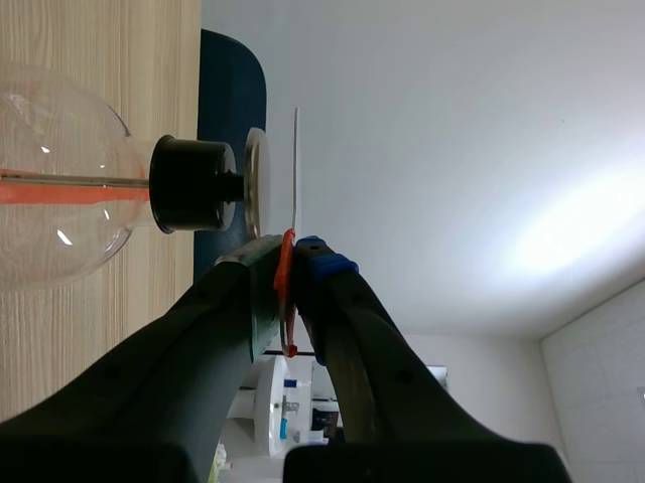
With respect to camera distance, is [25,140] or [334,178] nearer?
[25,140]

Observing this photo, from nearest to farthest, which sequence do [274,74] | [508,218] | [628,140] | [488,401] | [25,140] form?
[25,140]
[274,74]
[628,140]
[508,218]
[488,401]

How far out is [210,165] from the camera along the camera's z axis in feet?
0.459

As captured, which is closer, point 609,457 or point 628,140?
point 628,140

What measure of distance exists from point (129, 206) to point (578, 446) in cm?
269.7

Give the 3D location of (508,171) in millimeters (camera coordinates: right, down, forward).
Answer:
(581, -220, 1271)

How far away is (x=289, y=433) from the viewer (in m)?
2.261

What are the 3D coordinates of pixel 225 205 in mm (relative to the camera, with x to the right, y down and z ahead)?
(-39, -13, 150)

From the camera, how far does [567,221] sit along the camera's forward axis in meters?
1.474

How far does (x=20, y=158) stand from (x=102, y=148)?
0.024 metres

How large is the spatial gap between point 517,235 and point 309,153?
2.996ft

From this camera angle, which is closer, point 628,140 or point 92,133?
point 92,133

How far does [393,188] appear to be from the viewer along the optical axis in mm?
1368

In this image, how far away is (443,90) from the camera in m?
1.036

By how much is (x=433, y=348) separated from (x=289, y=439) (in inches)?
40.64

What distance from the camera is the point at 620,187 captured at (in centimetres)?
130.1

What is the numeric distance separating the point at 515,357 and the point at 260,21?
7.946 ft

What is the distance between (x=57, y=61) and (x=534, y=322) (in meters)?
2.512

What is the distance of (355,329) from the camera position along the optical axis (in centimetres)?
7.9

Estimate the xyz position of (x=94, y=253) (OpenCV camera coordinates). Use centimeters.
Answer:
(-9.4, 0.5, 15.6)

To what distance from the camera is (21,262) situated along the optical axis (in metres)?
0.139

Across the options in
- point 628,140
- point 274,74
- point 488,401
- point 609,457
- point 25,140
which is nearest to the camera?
point 25,140

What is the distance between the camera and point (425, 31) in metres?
0.911
